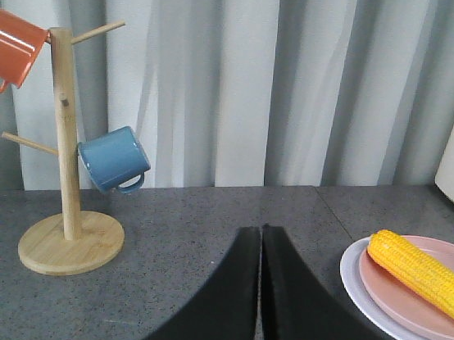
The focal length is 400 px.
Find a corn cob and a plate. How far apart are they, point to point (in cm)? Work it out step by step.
Corn cob: pixel (430, 278), depth ≈ 50.2 cm
Plate: pixel (401, 297), depth ≈ 51.8 cm
Offset in the image plane ≈ 4.1 cm
Depth offset = 51.8 - 50.2 = 1.6 cm
Total distance = √(offset in the image plane² + depth offset²) = √(4.1² + 1.6²) = 4.4 cm
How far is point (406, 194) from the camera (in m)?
0.84
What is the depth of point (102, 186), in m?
0.51
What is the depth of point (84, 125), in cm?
67.4
